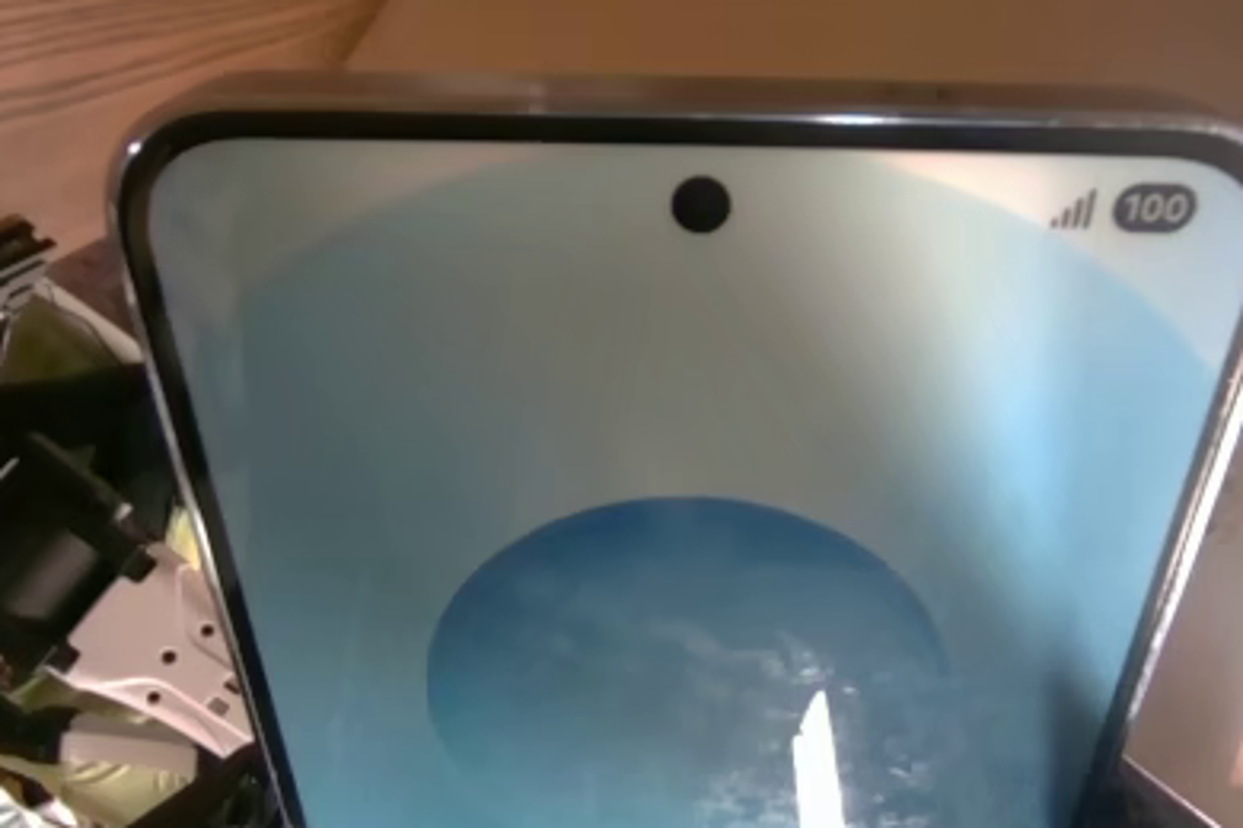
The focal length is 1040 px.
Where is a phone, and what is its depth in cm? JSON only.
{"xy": [705, 386], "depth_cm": 6.5}
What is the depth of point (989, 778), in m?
0.082
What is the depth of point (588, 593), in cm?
7.3
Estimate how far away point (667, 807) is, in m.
0.084
